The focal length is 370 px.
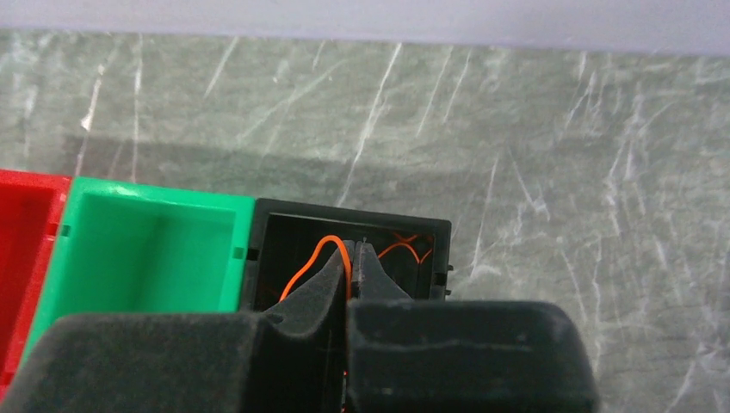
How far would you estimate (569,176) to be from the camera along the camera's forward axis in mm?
305

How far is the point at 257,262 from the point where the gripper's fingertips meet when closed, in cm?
9.7

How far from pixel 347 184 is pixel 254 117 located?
0.103 meters

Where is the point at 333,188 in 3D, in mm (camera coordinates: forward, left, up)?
(311, 32, 13)

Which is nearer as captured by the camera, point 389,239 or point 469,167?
point 389,239

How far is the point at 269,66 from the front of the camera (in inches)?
13.19

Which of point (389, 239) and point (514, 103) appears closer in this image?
point (389, 239)

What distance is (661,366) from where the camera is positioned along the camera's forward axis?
0.904 feet

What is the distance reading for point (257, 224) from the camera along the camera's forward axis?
0.227m

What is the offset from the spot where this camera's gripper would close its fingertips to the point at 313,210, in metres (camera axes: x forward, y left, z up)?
(0.078, 0.029, 0.015)

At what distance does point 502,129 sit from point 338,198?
150 millimetres

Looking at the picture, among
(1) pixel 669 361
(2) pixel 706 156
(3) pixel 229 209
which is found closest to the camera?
(3) pixel 229 209

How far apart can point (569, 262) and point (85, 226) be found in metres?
0.346

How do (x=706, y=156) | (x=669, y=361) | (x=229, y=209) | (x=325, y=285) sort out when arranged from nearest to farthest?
(x=325, y=285) → (x=229, y=209) → (x=669, y=361) → (x=706, y=156)

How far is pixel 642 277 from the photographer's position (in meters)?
0.288

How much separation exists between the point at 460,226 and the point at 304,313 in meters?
0.239

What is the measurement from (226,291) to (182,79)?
219 mm

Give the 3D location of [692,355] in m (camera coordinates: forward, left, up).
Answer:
(0.276, -0.240, -0.113)

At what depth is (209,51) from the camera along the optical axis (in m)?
0.341

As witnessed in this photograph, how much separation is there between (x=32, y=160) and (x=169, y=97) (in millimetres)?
131

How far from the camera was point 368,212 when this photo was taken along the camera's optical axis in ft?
0.742

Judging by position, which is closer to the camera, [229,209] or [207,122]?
[229,209]

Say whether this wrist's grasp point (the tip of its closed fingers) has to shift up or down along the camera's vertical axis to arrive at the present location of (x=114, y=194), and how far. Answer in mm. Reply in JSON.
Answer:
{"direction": "up", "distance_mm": 25}

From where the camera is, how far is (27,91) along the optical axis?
340 millimetres

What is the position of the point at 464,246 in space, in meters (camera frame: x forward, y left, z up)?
(0.298, -0.074, -0.033)

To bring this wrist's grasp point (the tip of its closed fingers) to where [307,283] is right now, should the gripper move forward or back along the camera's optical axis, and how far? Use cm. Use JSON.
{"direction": "back", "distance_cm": 4.9}

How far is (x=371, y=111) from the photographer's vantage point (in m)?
0.323
